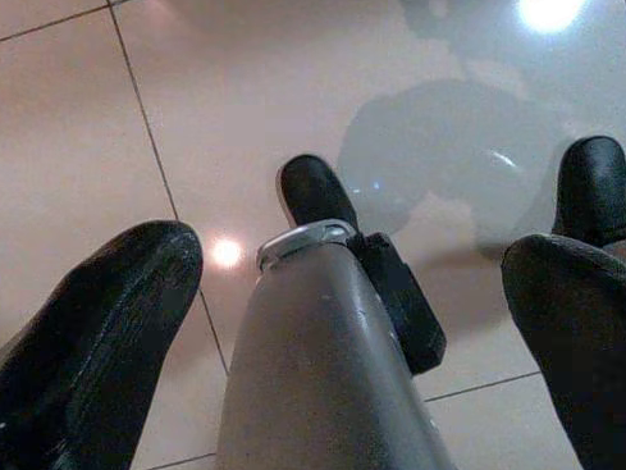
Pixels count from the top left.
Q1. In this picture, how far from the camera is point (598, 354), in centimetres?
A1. 7.9 centimeters

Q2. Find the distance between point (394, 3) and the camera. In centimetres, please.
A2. 55.2 centimeters

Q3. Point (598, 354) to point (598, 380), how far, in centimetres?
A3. 0.4 centimeters

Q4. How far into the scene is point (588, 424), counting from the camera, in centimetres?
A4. 8.3 centimeters

